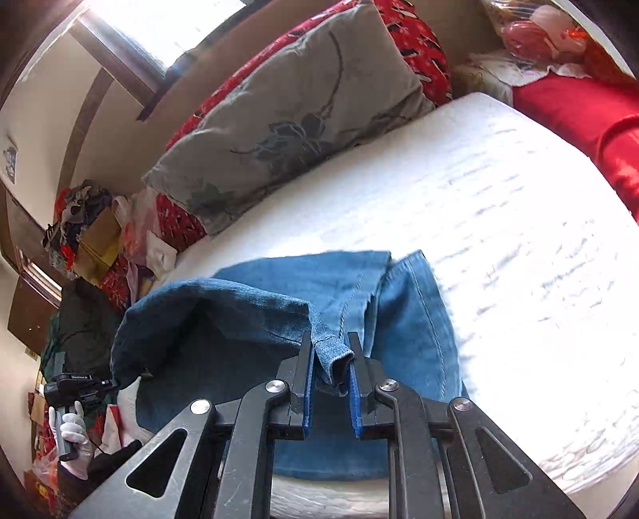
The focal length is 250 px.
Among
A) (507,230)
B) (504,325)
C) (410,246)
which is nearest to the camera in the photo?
(504,325)

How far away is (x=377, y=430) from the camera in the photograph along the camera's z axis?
2.57 inches

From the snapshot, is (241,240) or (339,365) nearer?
(339,365)

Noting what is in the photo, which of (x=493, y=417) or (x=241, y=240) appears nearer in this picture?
(x=493, y=417)

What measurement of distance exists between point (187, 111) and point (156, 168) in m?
0.372

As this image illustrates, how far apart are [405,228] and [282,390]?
0.231 meters

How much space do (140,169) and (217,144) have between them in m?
0.694

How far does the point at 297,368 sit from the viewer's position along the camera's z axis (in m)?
0.090

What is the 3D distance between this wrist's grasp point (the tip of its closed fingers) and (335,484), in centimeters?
13.0

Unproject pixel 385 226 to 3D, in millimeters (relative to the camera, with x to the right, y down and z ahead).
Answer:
(70, -57, 281)

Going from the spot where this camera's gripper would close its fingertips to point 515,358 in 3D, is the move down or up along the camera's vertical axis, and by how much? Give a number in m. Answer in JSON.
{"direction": "down", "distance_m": 0.027}

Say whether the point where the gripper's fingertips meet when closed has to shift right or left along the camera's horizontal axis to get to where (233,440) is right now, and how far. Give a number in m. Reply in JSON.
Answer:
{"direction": "left", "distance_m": 0.026}

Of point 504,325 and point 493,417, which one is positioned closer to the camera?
point 493,417

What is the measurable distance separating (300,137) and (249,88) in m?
0.148

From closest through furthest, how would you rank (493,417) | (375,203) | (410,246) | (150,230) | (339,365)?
(339,365), (493,417), (410,246), (375,203), (150,230)

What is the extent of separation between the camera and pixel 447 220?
0.233 metres

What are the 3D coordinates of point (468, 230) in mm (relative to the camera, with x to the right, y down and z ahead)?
(142, -43, 213)

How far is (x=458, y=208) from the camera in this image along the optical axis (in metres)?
0.232

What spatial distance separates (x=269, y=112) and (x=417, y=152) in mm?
276

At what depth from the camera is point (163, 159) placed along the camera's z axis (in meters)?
0.444

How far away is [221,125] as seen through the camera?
0.394m

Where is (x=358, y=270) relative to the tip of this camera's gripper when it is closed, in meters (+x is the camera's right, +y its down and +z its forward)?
(0.028, -0.040, 0.087)

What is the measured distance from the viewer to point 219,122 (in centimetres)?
39.2

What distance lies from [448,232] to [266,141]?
38.0 cm

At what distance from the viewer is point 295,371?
89mm

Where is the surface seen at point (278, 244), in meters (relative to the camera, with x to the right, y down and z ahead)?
(-0.074, -0.046, 0.380)

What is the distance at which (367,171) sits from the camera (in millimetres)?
364
